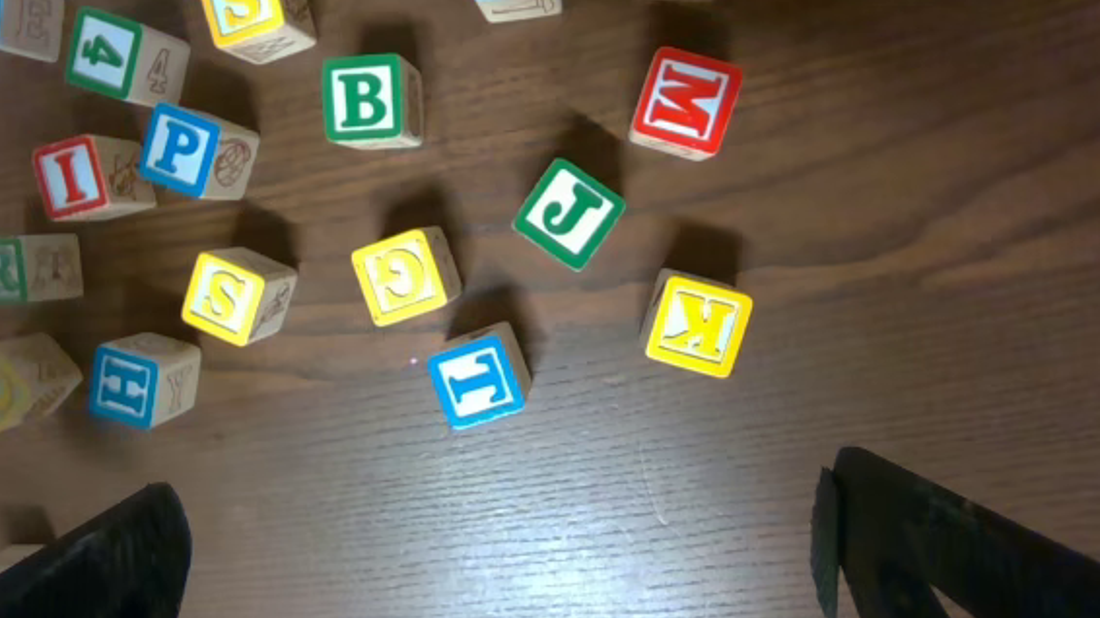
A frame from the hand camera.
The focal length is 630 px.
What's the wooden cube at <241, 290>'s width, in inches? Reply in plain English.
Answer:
Maybe 1.6 inches.
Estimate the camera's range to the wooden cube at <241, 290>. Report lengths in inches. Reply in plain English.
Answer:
That's 9.7 inches.
